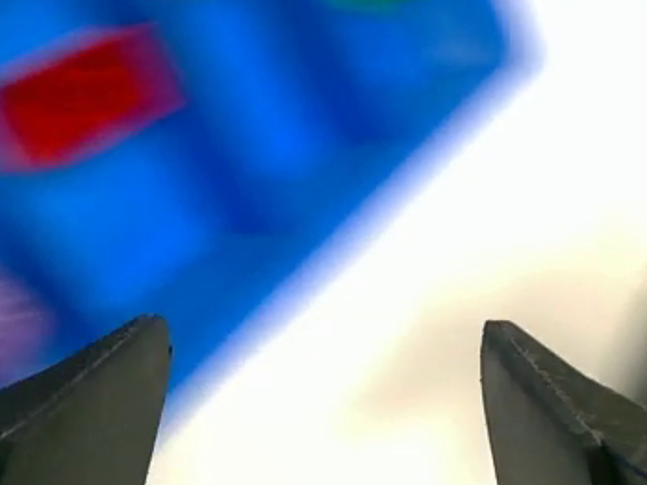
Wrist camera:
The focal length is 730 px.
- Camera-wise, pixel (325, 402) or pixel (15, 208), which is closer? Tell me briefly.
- Pixel (15, 208).
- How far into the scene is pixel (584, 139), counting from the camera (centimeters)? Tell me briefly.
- 63.2 cm or so.
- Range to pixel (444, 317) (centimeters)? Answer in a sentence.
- It's 48.2 cm away.
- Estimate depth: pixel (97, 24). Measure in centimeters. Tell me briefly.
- Roughly 28.5 cm from the viewpoint.
